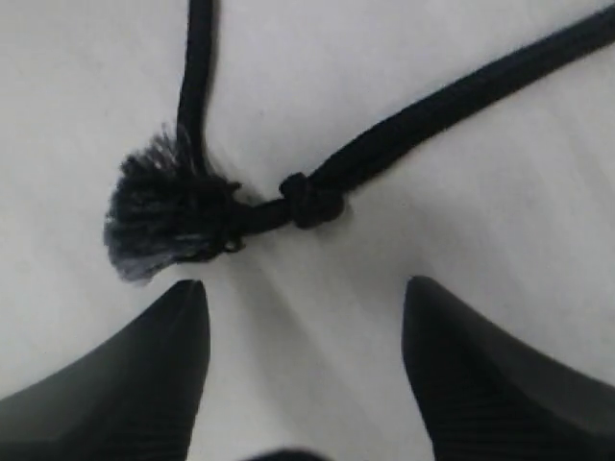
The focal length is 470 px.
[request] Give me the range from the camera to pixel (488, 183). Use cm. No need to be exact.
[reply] 15
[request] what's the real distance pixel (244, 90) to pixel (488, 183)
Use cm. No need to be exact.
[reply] 8
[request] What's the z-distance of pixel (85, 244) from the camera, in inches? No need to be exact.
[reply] 6
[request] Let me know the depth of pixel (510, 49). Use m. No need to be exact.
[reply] 0.14
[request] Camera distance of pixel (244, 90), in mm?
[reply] 149
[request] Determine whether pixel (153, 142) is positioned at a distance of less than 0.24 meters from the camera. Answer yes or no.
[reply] yes
